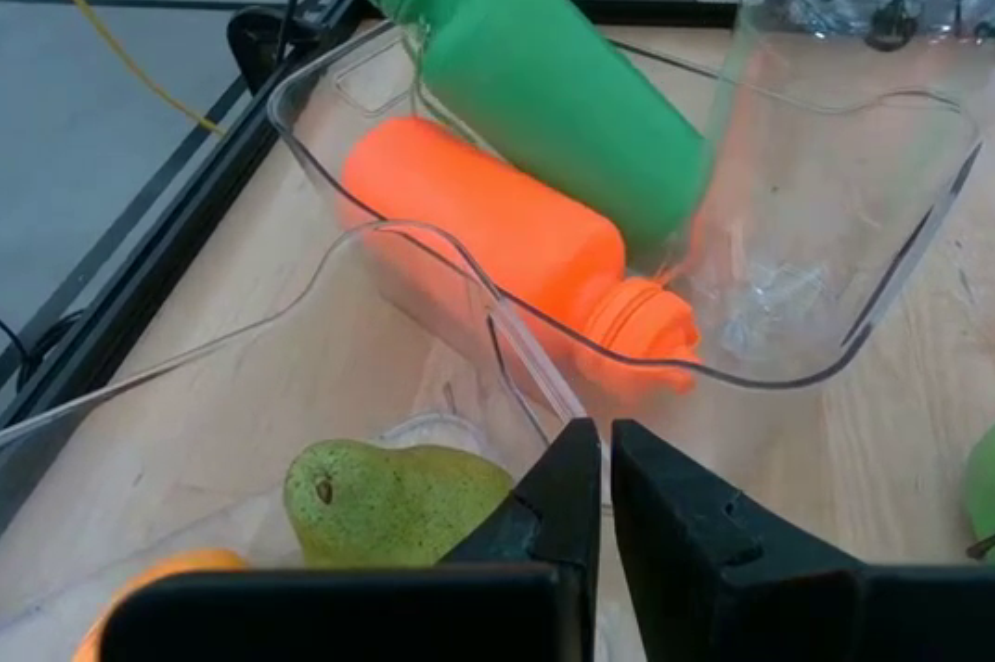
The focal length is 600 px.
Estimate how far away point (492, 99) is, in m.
0.28
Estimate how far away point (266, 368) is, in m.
0.31
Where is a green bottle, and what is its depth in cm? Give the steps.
Location: (524, 69)
Edges: (490, 146), (602, 37)
Size in pixels = sqrt((602 - 490)^2 + (146 - 37)^2) = 156 px
Real size ≈ 7.2 cm
Depth = focal length * real size / size in pixels = 600 * 7.2 / 156 = 27.7 cm
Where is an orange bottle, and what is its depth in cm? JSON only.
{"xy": [544, 245], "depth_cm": 24.6}
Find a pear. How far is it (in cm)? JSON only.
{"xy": [387, 505], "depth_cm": 16.4}
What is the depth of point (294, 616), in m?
0.04
